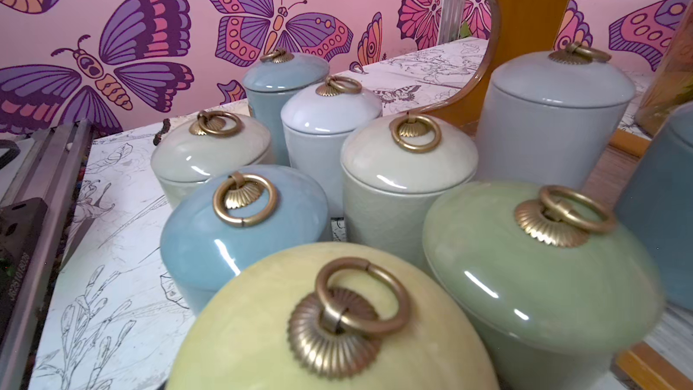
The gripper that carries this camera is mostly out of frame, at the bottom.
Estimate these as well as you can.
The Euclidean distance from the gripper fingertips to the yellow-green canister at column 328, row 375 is 4.7 cm.
